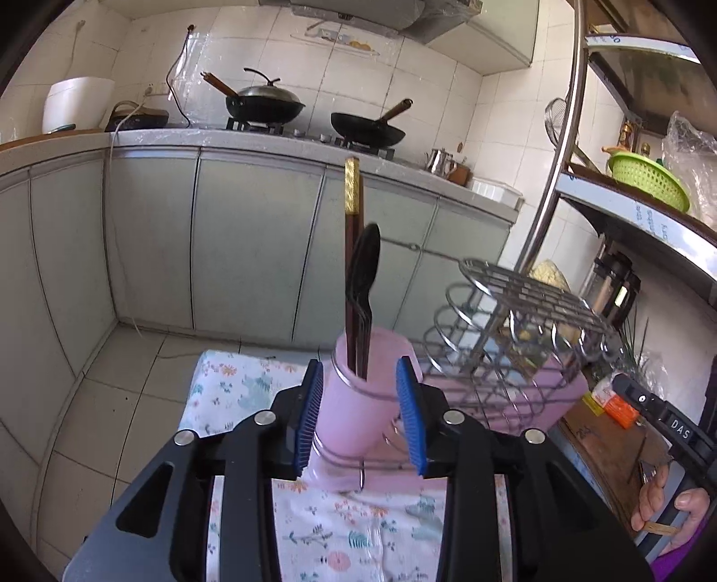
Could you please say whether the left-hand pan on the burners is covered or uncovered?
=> Covered with a lid
Which one's nearer, the spot at pixel 309,424 or the pink utensil cup at 358,408?
=> the spot at pixel 309,424
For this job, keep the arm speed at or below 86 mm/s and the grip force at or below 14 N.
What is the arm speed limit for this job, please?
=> 86 mm/s
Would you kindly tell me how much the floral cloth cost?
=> I'm sorry, but I can't tell its price from the photo.
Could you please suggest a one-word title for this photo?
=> Kitchen
distance from camera to the floral cloth at 233,389? I need it in centimetres.
=> about 29.6 cm
